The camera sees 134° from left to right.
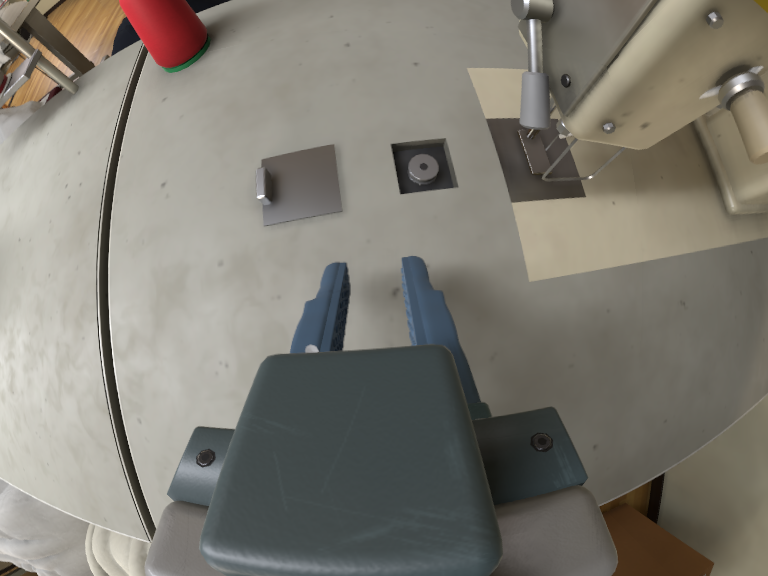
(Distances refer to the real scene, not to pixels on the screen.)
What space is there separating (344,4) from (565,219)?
0.936 feet

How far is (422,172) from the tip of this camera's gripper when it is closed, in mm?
91

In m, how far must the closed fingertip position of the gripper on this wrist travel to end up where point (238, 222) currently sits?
0.112

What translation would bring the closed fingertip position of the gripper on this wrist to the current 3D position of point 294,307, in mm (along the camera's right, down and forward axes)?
(-52, 19, 34)

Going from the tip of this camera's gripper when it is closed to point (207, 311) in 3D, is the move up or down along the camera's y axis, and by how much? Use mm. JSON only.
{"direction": "down", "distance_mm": 23}

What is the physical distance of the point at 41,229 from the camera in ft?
0.712

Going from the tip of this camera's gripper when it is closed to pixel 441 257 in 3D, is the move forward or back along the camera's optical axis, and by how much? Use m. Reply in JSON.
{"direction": "forward", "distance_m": 0.036}

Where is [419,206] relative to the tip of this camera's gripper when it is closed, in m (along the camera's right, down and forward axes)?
(0.027, -0.046, 0.040)

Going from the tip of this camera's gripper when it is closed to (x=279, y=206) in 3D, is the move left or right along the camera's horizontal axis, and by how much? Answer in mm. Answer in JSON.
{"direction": "left", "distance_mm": 66}

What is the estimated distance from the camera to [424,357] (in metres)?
0.048

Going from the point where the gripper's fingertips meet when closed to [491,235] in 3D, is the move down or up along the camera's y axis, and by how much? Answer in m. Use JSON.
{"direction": "up", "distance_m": 0.027}

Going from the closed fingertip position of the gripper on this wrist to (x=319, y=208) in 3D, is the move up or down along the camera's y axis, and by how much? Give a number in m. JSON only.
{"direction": "up", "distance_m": 0.045}

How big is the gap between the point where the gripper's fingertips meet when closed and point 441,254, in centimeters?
5.6

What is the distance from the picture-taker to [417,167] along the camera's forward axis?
0.707 ft

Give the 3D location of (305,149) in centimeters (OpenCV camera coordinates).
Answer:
(-5.5, -9.8, 21.3)

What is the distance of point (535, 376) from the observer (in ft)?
0.638

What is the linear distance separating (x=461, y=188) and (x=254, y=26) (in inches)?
10.43

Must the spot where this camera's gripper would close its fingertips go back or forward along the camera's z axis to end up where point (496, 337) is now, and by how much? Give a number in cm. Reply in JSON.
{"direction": "forward", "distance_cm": 3.0}

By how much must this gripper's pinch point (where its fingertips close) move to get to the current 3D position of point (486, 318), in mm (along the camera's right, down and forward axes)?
(69, 26, 31)

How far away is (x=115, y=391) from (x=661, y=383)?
45.3 centimetres
